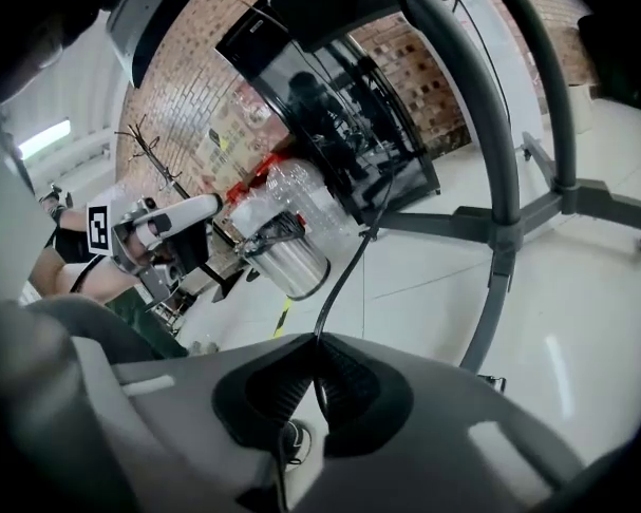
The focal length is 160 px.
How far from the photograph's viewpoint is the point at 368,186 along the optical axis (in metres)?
0.59

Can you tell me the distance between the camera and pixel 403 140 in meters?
0.45

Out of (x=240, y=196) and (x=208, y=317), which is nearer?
(x=240, y=196)

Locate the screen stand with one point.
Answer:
(492, 150)

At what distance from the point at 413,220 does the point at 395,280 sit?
165mm

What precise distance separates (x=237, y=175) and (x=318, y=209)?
0.42 metres

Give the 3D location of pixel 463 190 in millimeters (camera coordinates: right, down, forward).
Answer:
(527, -245, 450)

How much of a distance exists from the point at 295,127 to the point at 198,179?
0.60 metres

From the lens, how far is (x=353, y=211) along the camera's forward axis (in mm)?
673

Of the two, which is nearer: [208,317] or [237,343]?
[237,343]

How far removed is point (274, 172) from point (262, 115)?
224 millimetres

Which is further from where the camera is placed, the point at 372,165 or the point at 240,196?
the point at 240,196

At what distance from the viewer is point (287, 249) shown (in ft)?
1.72

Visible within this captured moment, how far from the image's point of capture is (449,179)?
539 mm

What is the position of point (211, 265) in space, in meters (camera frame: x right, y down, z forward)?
(-1.448, 0.120, 1.898)

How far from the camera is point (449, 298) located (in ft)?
0.92

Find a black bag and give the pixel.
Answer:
(272,232)

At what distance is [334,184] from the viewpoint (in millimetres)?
611

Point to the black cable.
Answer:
[349,271]

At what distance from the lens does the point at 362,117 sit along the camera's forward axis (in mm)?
435
